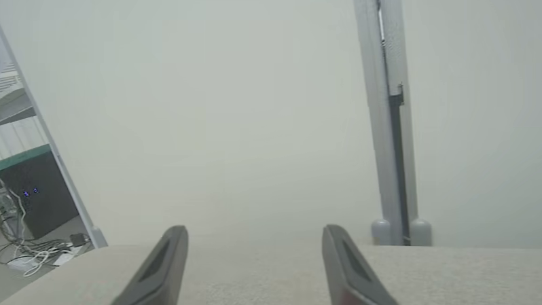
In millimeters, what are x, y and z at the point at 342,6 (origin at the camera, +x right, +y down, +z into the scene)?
(123, -255, 642)

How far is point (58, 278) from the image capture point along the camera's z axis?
52.5 centimetres

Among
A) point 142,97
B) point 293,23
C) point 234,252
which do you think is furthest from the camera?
point 142,97

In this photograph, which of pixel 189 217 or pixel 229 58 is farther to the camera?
pixel 189 217

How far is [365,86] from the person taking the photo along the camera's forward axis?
0.66 m

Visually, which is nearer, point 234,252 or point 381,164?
point 234,252

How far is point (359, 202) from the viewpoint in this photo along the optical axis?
0.73 m

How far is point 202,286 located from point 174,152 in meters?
0.58

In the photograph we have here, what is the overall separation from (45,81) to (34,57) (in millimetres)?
71

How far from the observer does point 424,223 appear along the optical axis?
26.88 inches

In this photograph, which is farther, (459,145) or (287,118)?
(287,118)

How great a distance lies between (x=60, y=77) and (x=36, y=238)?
1.54 meters

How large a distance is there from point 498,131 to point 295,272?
44.5 centimetres

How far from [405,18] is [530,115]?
251 millimetres

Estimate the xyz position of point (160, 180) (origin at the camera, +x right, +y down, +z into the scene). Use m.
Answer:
(-0.325, 0.078, 0.956)

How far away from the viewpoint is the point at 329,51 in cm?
67.3

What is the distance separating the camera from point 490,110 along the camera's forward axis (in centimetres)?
58.5

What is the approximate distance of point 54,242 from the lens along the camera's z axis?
6.042ft

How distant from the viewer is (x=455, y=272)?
0.32 metres

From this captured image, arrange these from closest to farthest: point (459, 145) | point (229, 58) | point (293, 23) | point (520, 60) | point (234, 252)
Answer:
1. point (234, 252)
2. point (520, 60)
3. point (459, 145)
4. point (293, 23)
5. point (229, 58)

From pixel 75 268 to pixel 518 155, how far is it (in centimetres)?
78.9

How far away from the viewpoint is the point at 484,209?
628mm

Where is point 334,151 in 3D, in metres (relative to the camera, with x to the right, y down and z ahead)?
(0.130, -0.003, 0.721)
